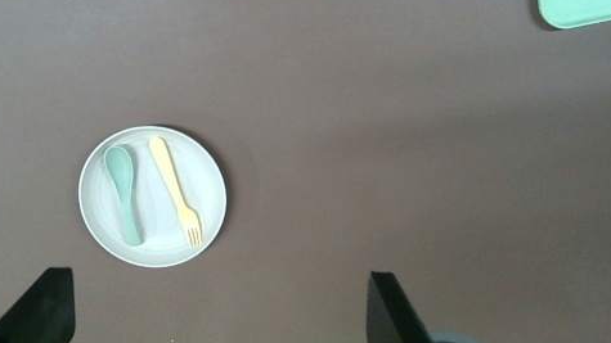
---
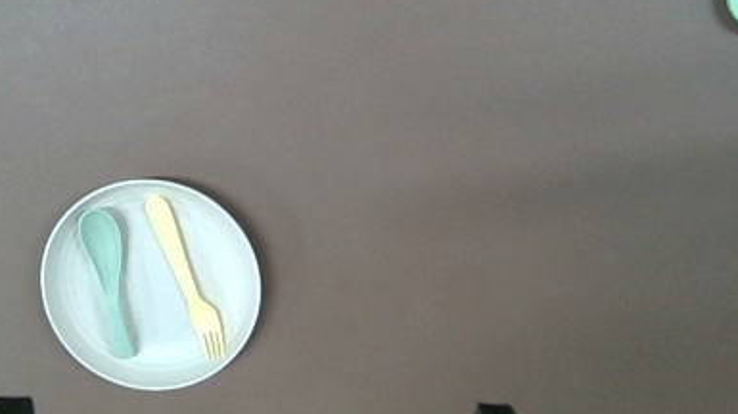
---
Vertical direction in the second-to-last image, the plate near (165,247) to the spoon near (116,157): up.
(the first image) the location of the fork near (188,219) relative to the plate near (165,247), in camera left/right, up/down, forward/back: 3.4 cm right, 4.3 cm up and 1.3 cm back
